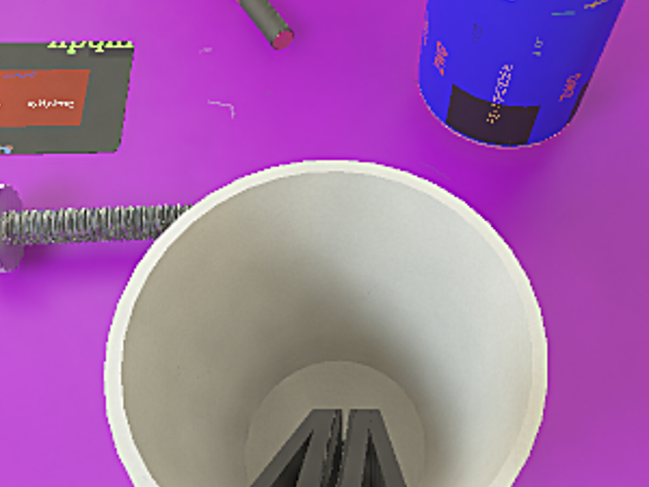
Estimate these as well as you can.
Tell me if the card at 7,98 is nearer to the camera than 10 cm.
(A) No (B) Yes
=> (A)
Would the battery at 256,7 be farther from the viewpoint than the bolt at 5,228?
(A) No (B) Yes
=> (B)
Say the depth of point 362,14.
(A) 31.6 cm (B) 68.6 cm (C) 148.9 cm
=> (A)
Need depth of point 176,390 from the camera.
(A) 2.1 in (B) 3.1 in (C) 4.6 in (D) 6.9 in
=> (D)
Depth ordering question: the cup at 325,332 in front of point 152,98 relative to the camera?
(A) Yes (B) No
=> (A)
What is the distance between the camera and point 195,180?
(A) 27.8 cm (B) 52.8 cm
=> (A)
